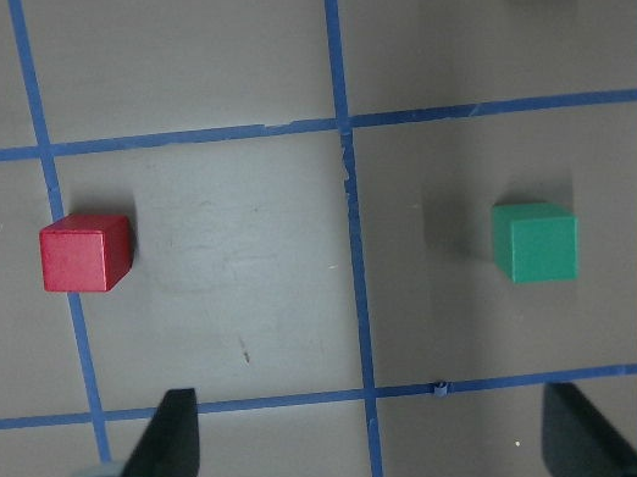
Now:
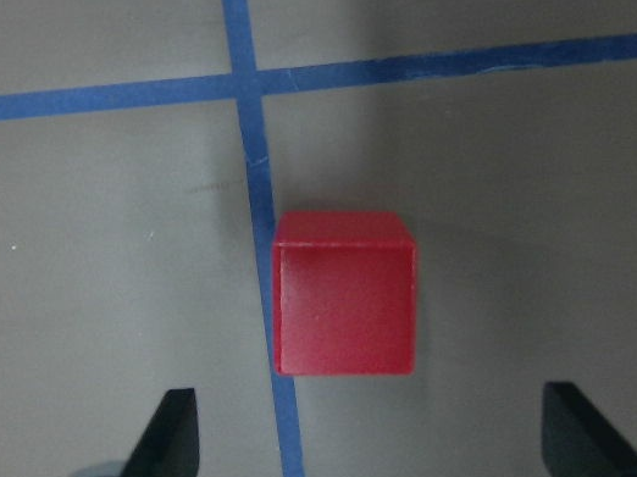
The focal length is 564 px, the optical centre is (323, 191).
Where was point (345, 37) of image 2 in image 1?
[93, 127]
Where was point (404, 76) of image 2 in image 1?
[124, 146]
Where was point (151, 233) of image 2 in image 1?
[1, 225]
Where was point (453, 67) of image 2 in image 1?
[149, 142]
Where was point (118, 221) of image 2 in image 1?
out of view
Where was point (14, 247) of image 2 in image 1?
out of view
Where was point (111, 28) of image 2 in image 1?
out of view
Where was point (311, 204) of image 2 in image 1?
[83, 211]
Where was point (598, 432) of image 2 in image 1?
on the gripper
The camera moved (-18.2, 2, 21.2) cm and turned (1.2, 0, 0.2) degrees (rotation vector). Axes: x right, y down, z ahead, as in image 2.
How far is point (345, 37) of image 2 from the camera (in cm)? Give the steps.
In image 1: (93, 127)
Lens distortion: small
With the camera's turn undone = (93, 127) rotated by (-1.2, 0, -0.2) degrees = (93, 140)
Shift in x = 93 − 345 = -252 px
Pixels from centre = 93 − 323 = -230 px
Depth = (focal length × move right − pixels from centre × move ahead) / shift = (564 × (-18.2) − (-230) × 21.2) / (-252) = (-10264.8 − (-4876)) / (-252) = -5388.8 / (-252) = 21.4 cm
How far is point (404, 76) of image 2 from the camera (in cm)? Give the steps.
In image 1: (124, 146)
Lens distortion: small
With the camera's turn undone = (124, 146) rotated by (-1.2, 0, -0.2) degrees = (124, 159)
Shift in x = 124 − 404 = -280 px
Pixels from centre = 124 − 323 = -199 px
Depth = (focal length × move right − pixels from centre × move ahead) / shift = (564 × (-18.2) − (-199) × 21.2) / (-280) = (-10264.8 − (-4218.8)) / (-280) = -6046 / (-280) = 21.6 cm
